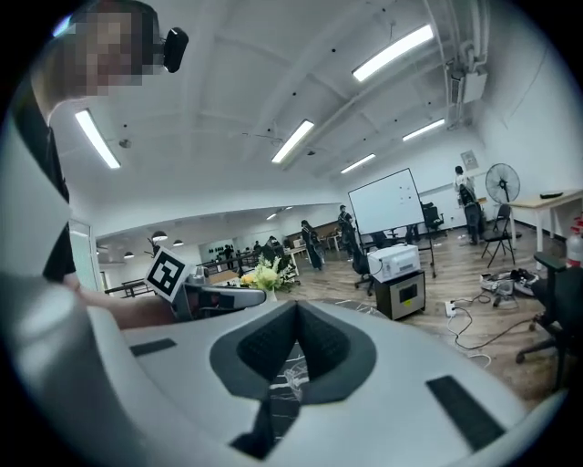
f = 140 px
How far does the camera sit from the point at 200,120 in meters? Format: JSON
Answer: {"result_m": 1.93}
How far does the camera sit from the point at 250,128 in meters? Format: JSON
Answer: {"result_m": 2.53}
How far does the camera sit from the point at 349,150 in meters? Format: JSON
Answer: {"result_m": 3.92}
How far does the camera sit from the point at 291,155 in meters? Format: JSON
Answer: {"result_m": 3.70}
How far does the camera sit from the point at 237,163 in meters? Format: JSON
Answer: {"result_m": 3.47}
